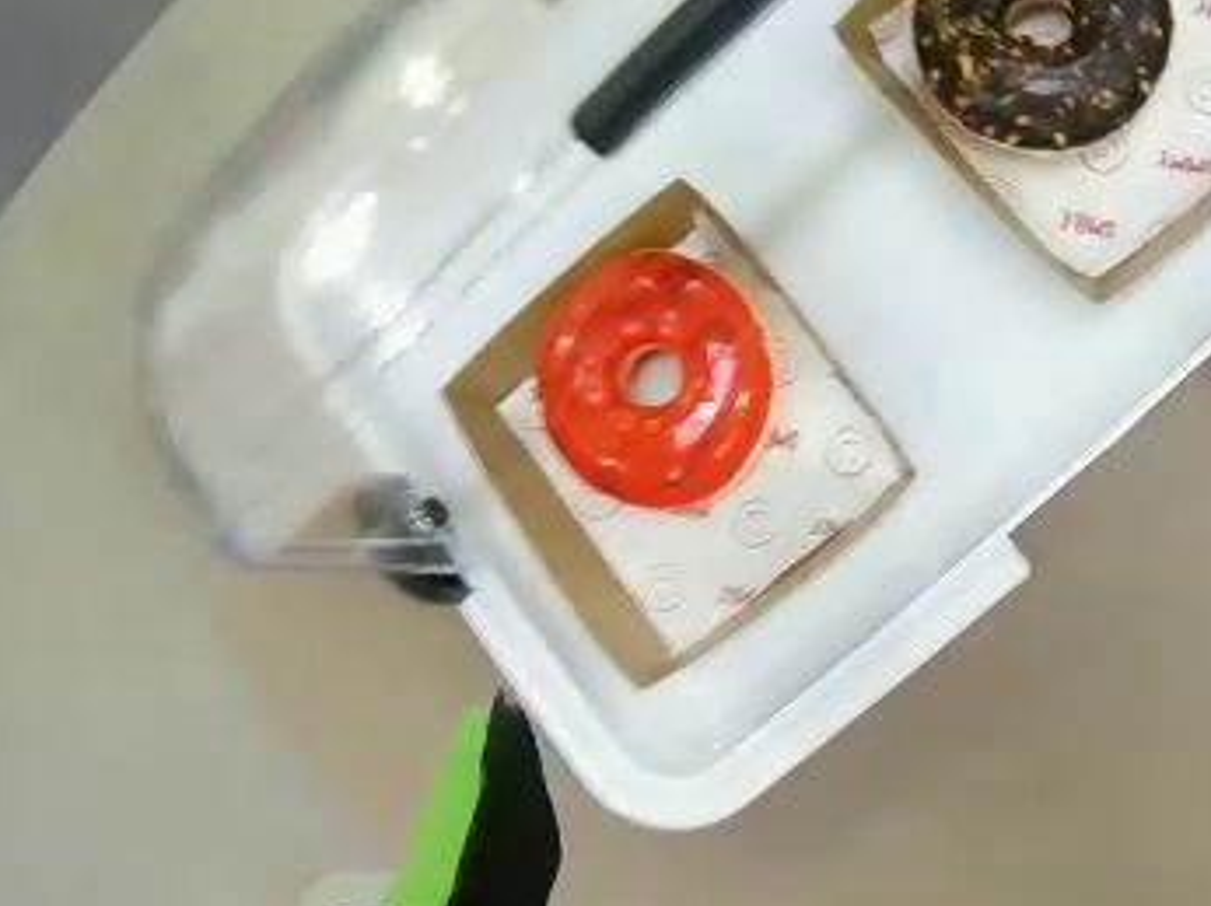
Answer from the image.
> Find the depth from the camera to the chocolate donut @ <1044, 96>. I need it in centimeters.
42.7 cm.
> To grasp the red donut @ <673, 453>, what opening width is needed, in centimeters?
I'd say 8.6 cm.
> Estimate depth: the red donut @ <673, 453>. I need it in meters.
Maybe 0.449 m.
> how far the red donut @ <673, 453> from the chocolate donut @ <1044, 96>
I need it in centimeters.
Approximately 18.1 cm.
